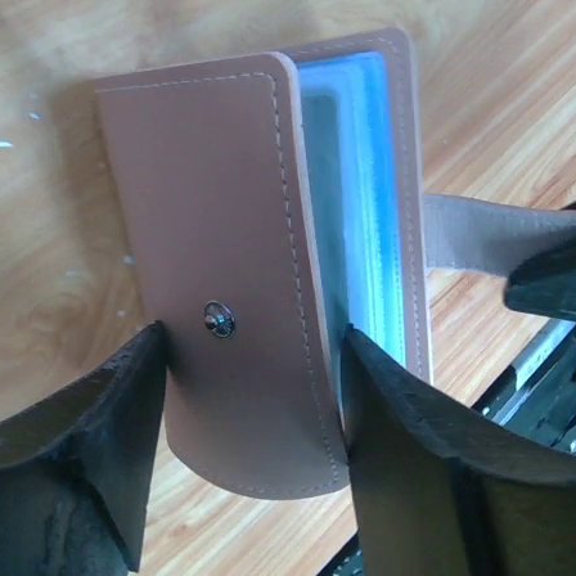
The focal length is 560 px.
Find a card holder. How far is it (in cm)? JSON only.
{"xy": [262, 144], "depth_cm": 10.9}
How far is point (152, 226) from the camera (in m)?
0.138
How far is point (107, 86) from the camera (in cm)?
13.7
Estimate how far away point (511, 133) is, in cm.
24.1
